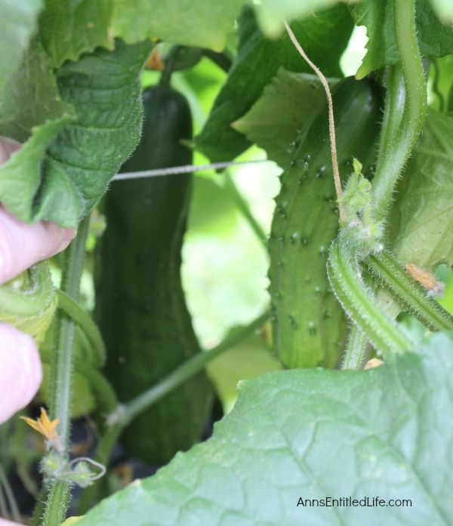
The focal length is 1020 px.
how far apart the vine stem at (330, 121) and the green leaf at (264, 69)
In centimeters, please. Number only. 8.2
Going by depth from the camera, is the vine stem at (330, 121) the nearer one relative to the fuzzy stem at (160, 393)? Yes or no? Yes.
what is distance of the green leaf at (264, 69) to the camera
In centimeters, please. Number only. 43.4
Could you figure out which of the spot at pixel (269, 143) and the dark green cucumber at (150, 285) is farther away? dark green cucumber at (150, 285)
